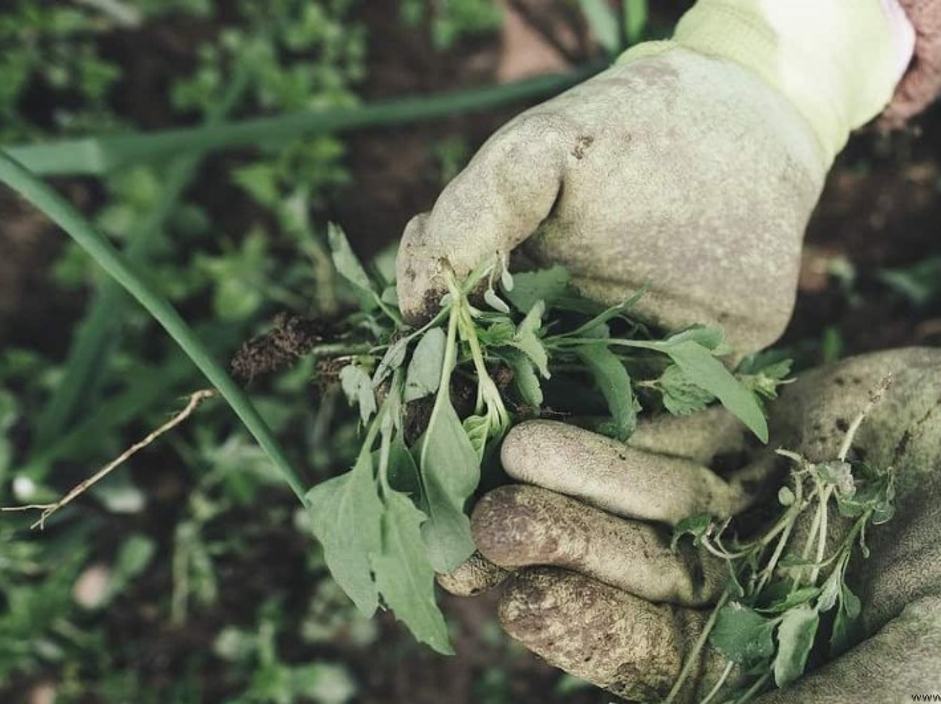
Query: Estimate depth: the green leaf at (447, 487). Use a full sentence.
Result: The picture puts the green leaf at (447, 487) at a depth of 0.300m.
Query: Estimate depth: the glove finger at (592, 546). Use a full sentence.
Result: The picture puts the glove finger at (592, 546) at a depth of 0.313m.
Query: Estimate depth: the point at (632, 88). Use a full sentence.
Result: The picture puts the point at (632, 88) at a depth of 0.357m.
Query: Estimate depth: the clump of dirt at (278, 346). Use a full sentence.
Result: The picture puts the clump of dirt at (278, 346) at a depth of 0.350m.
